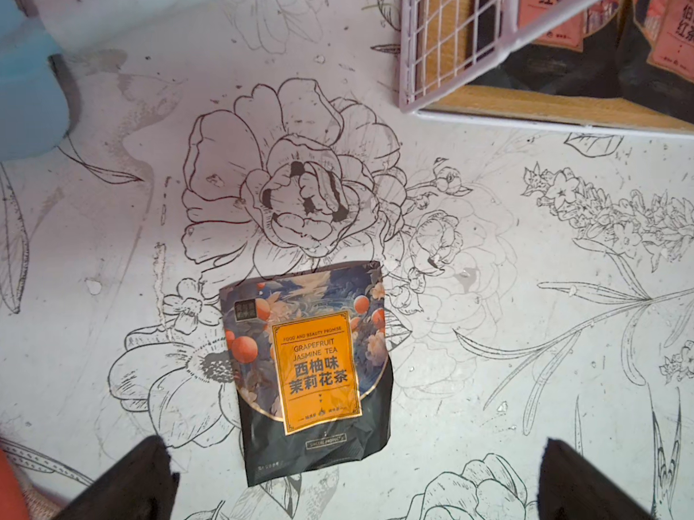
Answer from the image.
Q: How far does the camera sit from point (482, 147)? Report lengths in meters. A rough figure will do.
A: It's 0.20 m away.
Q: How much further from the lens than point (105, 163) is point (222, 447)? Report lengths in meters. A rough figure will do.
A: Point (222, 447) sits 0.03 m further back.
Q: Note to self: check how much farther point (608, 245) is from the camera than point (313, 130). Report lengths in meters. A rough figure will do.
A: Around 0.04 m, I think.
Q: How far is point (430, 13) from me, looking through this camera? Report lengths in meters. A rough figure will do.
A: Looks like 0.17 m.
